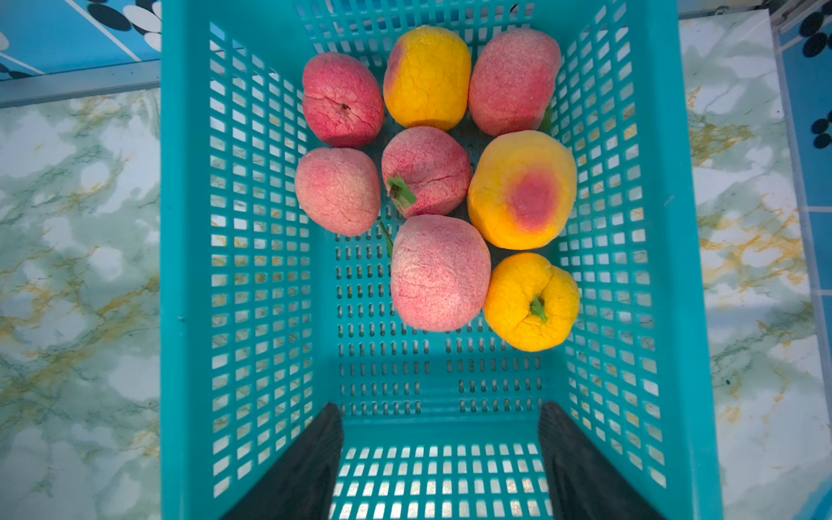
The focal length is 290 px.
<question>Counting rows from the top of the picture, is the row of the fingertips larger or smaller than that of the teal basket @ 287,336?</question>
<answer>Larger</answer>
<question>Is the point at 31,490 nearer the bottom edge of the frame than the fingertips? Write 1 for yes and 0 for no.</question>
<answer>1</answer>
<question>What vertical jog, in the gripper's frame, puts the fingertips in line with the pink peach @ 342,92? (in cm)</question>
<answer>9.2 cm up</answer>
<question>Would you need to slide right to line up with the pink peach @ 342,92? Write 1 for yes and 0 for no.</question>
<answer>0</answer>
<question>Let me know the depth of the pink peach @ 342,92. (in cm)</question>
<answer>Approximately 19.8 cm</answer>
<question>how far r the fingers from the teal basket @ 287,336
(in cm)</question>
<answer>Approximately 15.3 cm</answer>
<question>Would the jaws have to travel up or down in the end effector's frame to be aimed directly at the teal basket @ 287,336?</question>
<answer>Down</answer>
